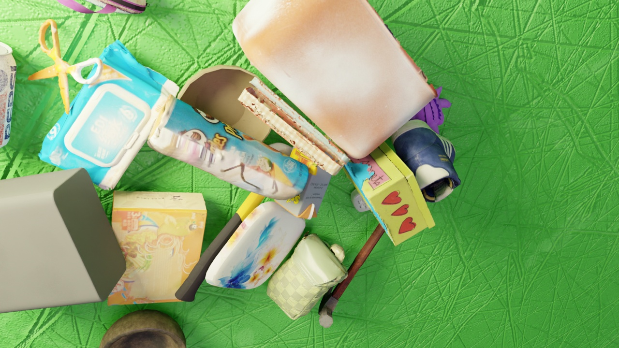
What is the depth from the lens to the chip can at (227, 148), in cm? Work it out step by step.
Edge pixels: (158, 118), (303, 190)
Real span across the view ≈ 23.6 cm
Span in pixels = √((303 − 158)² + (190 − 118)²) = 162 px
Focal length ≈ 440 px
Depth = focal length × real span ÷ span in pixels = 440 × 23.6 ÷ 162 = 64.1 cm
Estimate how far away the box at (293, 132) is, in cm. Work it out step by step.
Edge pixels: (245, 87), (340, 169)
Real span across the view ≈ 18.1 cm
Span in pixels = √((340 − 245)² + (169 − 87)²) = 125 px
Depth = focal length × real span ÷ span in pixels = 440 × 18.1 ÷ 125 = 63.7 cm
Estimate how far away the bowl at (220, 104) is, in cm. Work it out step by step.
Edge pixels: (183, 86), (270, 131)
Real span across the view ≈ 15.3 cm
Span in pixels = √((270 − 183)² + (131 − 86)²) = 98 px
Depth = focal length × real span ÷ span in pixels = 440 × 15.3 ÷ 98 = 68.7 cm
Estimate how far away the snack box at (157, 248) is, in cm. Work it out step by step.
Edge pixels: (155, 191), (155, 303)
Real span across the view ≈ 19.2 cm
Span in pixels = 303 − 191 = 112 px
Depth = focal length × real span ÷ span in pixels = 440 × 19.2 ÷ 112 = 75.4 cm
